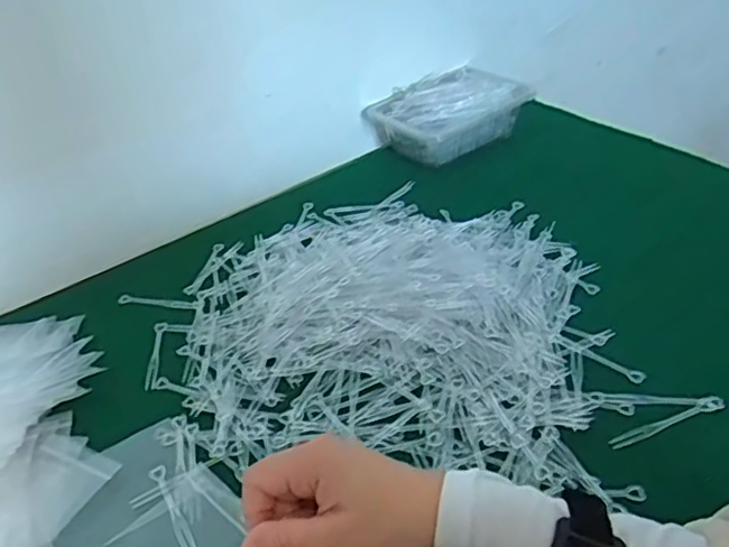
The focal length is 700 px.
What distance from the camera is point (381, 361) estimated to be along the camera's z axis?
0.565m

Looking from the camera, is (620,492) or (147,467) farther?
(147,467)

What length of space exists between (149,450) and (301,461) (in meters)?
0.204

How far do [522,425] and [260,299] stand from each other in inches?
10.52

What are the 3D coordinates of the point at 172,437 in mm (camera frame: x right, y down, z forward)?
(-148, 126, 532)

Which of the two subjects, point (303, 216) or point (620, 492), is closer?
point (620, 492)

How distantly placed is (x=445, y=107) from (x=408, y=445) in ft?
1.422

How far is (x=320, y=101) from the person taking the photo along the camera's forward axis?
0.890 m

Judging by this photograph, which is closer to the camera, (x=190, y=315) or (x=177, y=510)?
(x=177, y=510)

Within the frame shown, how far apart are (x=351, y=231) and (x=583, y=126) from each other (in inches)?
13.96

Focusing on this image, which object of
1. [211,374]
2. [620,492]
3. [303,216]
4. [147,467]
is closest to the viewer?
[620,492]

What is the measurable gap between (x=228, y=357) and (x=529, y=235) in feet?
1.021

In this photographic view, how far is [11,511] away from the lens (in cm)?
48.2

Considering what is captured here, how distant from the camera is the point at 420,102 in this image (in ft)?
2.677

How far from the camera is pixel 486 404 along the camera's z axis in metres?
0.518

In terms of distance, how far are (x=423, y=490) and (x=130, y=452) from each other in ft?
0.850

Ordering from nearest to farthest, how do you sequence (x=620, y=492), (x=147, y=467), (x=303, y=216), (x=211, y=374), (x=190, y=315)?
(x=620, y=492), (x=147, y=467), (x=211, y=374), (x=190, y=315), (x=303, y=216)

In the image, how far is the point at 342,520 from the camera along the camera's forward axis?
361 mm

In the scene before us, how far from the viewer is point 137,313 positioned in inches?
26.18

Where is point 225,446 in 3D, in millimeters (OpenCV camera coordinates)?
(-103, 129, 518)

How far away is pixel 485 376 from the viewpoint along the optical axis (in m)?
0.540

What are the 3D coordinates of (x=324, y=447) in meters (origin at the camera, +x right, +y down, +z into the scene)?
(-0.021, 0.094, 0.372)

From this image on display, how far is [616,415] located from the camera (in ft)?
1.648
